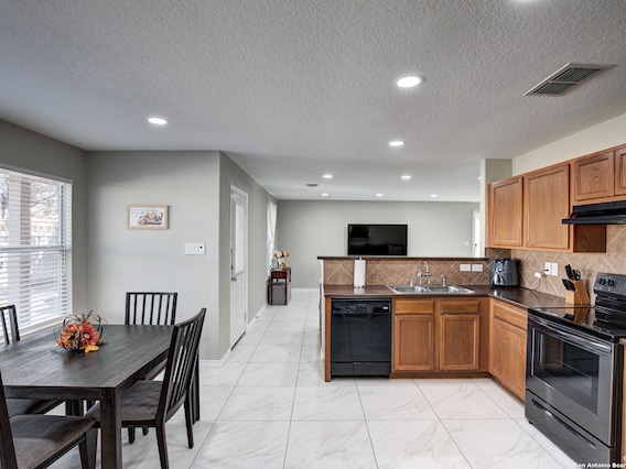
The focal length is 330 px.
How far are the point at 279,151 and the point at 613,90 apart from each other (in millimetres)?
2751

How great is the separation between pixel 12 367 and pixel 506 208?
4143mm

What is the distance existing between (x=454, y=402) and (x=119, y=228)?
3.78 meters

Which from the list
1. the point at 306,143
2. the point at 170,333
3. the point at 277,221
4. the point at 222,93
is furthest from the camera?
the point at 277,221

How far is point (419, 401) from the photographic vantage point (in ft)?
9.55

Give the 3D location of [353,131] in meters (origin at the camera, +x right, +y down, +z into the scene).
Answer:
(0.36, -0.91, 2.92)

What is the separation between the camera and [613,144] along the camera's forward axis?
2.55m

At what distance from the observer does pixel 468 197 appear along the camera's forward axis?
766 cm

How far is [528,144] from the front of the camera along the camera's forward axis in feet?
10.8

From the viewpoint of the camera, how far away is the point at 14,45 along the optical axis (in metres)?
1.64

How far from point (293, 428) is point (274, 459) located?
36 cm

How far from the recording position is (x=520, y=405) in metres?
2.82

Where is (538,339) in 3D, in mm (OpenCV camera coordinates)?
(1694, 791, 2469)

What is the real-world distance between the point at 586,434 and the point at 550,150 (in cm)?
252

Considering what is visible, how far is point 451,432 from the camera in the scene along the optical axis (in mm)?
2445

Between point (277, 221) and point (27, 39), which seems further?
point (277, 221)

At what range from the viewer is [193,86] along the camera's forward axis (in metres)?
2.07

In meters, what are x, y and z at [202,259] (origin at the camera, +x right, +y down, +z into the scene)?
(-1.21, 0.27, 3.64)

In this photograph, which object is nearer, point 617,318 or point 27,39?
point 27,39

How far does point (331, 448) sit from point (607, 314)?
2.19 meters

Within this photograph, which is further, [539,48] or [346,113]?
[346,113]

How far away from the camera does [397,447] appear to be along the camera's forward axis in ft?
7.46

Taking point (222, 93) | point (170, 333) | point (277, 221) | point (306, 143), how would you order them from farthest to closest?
point (277, 221)
point (306, 143)
point (170, 333)
point (222, 93)
